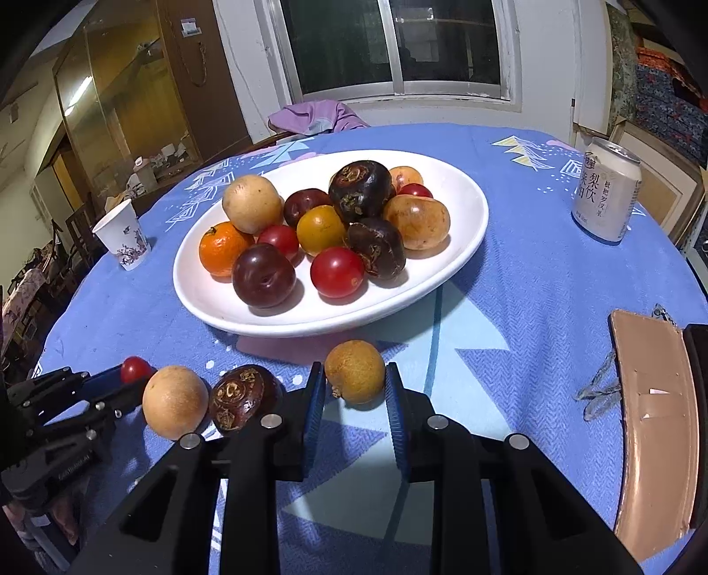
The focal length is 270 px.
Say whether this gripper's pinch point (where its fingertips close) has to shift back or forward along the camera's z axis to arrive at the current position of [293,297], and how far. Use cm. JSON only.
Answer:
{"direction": "forward", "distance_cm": 4.7}

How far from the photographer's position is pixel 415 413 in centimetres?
8.3

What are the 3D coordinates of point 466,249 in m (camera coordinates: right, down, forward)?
(0.059, -0.028, 0.136)

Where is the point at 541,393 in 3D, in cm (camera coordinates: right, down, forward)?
(9.5, 4.7, 11.0)

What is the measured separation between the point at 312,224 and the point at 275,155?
37.3 centimetres

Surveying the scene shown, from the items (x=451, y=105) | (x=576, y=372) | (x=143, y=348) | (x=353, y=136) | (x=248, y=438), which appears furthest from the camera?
(x=451, y=105)

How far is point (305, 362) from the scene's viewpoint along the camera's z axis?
15.2 centimetres

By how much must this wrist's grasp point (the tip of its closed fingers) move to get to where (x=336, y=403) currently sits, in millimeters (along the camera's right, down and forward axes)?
(-11, 15, 3)

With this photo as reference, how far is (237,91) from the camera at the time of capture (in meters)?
1.005

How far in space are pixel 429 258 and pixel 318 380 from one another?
0.114 metres

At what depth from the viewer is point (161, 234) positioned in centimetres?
33.7

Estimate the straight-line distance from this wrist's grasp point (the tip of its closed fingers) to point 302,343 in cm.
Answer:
4.8

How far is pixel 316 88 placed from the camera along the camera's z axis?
1.111m

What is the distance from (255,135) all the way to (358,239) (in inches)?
58.15

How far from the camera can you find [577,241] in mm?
181

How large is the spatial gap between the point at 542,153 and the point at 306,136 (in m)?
0.930

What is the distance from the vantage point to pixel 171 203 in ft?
1.404

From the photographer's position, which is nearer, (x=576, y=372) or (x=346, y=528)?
(x=346, y=528)

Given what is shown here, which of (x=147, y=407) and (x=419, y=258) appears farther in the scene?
(x=419, y=258)

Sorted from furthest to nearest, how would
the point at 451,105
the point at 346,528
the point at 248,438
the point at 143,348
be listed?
the point at 451,105 → the point at 143,348 → the point at 346,528 → the point at 248,438

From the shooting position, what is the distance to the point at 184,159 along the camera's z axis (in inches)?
43.30

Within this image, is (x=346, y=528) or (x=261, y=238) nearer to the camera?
(x=346, y=528)

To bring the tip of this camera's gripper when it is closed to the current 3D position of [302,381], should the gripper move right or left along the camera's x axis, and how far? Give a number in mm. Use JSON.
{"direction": "left", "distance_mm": 30}

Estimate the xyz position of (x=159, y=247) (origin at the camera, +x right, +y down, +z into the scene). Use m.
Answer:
(-0.274, -0.075, 0.302)

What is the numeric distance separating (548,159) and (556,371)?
1.184ft

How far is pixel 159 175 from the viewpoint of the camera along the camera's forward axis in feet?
3.390
